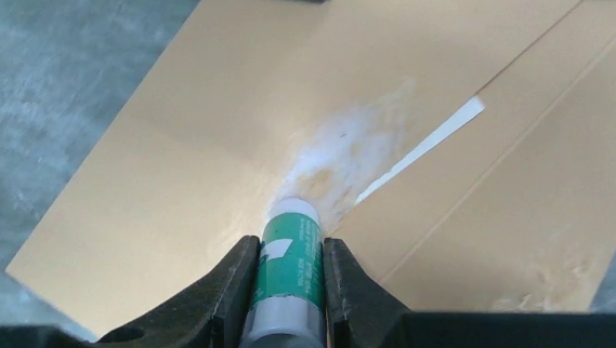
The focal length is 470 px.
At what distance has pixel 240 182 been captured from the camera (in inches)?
6.53

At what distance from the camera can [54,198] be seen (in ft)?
0.572

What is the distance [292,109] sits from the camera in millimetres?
159

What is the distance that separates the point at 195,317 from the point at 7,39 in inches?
5.35

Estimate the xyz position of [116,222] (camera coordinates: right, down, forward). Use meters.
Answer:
(-0.071, 0.018, 0.174)

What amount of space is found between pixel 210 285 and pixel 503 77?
11.6 cm

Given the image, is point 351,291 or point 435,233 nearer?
point 351,291

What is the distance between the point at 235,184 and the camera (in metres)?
0.166

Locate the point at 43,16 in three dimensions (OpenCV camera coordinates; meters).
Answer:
(-0.089, -0.053, 0.160)

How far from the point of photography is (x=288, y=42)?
154 millimetres

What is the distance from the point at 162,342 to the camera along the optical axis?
6.7 centimetres

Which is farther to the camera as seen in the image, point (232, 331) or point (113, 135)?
point (113, 135)

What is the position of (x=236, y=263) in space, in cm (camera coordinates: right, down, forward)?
(-1.8, 2.2, 11.7)

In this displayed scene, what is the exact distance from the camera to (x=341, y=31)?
0.152m

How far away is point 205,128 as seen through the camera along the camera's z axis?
163 mm

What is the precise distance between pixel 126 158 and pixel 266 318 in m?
0.095

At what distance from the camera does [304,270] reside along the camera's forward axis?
119 millimetres

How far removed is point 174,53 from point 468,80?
98 millimetres

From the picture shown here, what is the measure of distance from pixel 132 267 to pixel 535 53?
16.2 cm

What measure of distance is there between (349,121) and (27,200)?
12.3 centimetres

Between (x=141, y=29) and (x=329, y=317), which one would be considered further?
(x=141, y=29)
